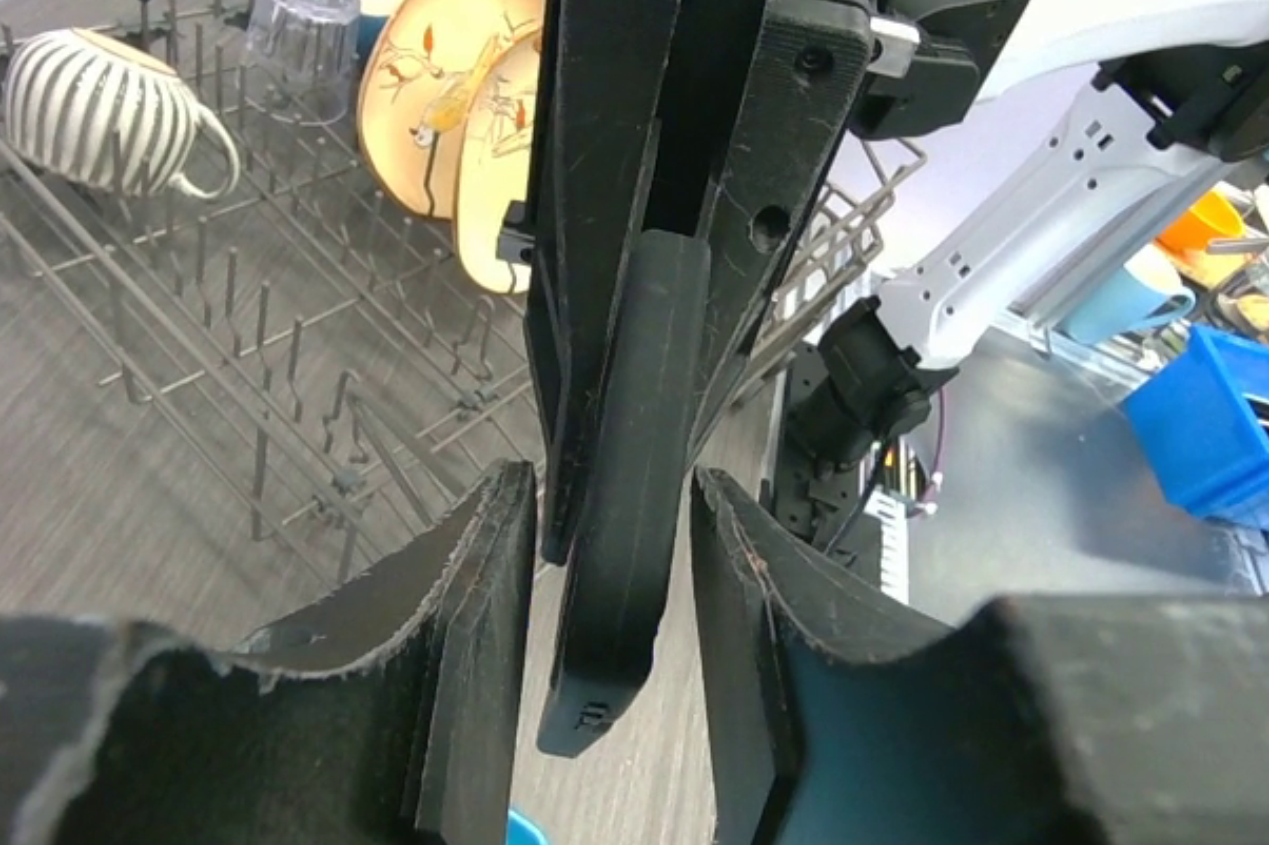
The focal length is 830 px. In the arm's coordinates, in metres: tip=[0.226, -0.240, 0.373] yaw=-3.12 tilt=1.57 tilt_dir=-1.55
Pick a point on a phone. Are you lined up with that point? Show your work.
Phone: at (627, 496)
Spot straight below the gripper: (609, 474)
Gap right in the image ≈ -0.006 m, after correcting for the viewing angle (in raw pixels, the point is right of the landing spot)
Gap up in the image ≈ -0.022 m
Image right, in the arm's axes = (cos(yaw), sin(yaw)) = (cos(-3.12), sin(-3.12)) = (-1.000, -0.022)
Image up, in the arm's axes = (-sin(yaw), cos(yaw)) = (0.022, -1.000)
Move = gap right × image right + gap up × image up = -0.006 × (-1.000, -0.022) + (-0.022) × (0.022, -1.000) = (0.006, 0.022) m
Target = tip + move = (0.226, -0.240) + (0.006, 0.022) = (0.232, -0.218) m
Distance to move = √(0.006² + 0.022²) = 0.023 m
Lined up (within 0.02 m)? 0.023 ≥ 0.02, so no
